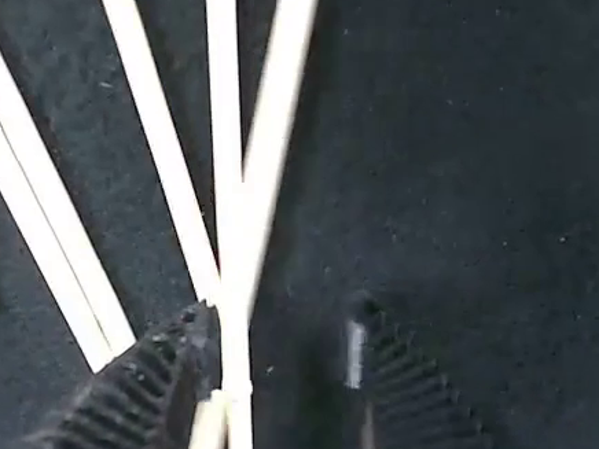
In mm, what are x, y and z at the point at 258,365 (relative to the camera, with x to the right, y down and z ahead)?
(-10, 34, 148)

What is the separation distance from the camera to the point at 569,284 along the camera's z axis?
0.15 m

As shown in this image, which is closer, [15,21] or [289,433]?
[15,21]

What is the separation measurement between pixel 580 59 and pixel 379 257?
6.1 cm

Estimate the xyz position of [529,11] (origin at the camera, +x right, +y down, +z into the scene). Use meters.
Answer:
(0.049, -0.045, 0.137)

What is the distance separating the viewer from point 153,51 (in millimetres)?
128

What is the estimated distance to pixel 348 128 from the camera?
0.14 m

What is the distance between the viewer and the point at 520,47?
0.14 meters

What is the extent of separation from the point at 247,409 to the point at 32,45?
0.307 feet

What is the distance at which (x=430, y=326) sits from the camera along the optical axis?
0.495ft

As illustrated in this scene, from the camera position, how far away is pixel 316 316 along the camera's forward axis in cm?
14.7

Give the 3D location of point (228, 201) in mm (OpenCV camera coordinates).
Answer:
(-16, -5, 137)

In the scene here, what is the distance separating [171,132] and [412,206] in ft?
0.18

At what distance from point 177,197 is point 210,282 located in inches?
0.83

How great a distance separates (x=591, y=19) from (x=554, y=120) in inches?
0.87

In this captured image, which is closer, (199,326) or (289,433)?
(199,326)

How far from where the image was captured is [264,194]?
0.14m

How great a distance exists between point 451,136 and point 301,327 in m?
0.06

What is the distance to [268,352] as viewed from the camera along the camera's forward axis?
14.7 cm

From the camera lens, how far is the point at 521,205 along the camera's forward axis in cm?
14.7
